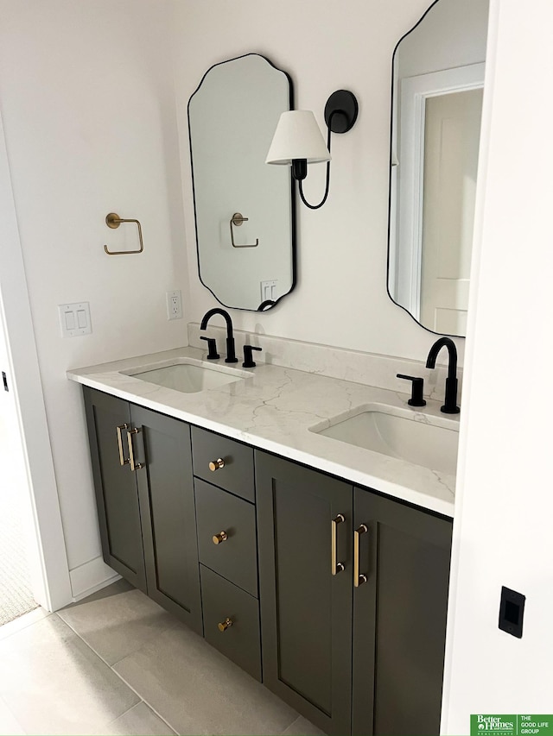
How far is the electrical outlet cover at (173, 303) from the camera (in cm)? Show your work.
Edges: (173, 291), (175, 319)
Physical span ≈ 12.4 cm
Span in the image = sqrt((175 - 173)^2 + (319 - 291)^2) = 28 px
Focal length ≈ 560 px
Depth = focal length * physical span / span in the image = 560 * 12.4 / 28 = 248.0 cm
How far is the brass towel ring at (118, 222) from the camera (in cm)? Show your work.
Edges: (113, 213), (113, 256)
Physical span ≈ 16.6 cm
Span in the image = 256 - 213 = 43 px
Depth = focal length * physical span / span in the image = 560 * 16.6 / 43 = 216.2 cm
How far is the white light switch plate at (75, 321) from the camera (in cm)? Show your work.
Edges: (73, 303), (77, 336)
Physical span ≈ 12.8 cm
Span in the image = sqrt((77 - 73)^2 + (336 - 303)^2) = 33 px
Depth = focal length * physical span / span in the image = 560 * 12.8 / 33 = 217.2 cm
